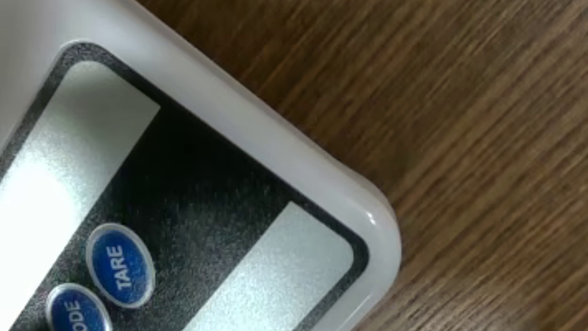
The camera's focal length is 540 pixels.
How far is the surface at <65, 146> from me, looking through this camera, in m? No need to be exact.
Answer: 0.08 m.
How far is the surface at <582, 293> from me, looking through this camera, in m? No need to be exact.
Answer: 0.10 m.
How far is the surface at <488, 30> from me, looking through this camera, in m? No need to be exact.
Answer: 0.09 m.
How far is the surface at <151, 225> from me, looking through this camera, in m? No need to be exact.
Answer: 0.08 m.
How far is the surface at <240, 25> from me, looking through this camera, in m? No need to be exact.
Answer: 0.09 m.
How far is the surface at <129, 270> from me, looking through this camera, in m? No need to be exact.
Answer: 0.09 m.
